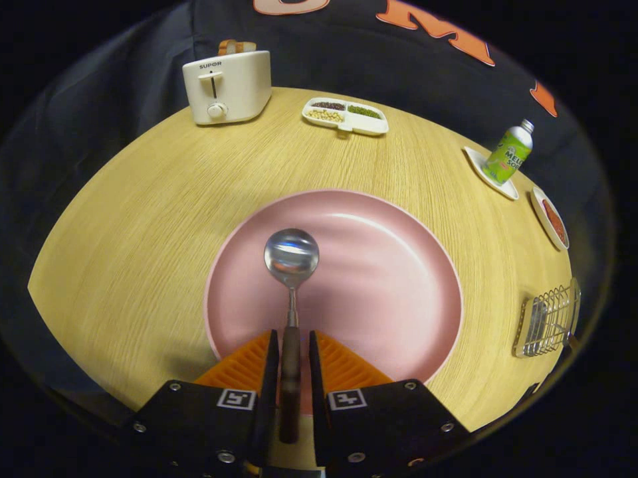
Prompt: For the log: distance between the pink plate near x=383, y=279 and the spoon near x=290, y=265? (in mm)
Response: 83 mm

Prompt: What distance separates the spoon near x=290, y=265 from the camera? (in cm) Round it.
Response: 17 cm

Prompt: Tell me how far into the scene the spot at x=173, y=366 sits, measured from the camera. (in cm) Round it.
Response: 12 cm

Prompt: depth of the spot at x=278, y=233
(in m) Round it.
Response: 0.18 m

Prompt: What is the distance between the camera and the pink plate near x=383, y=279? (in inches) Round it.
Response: 7 in

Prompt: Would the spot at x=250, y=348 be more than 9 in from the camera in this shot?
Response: nope

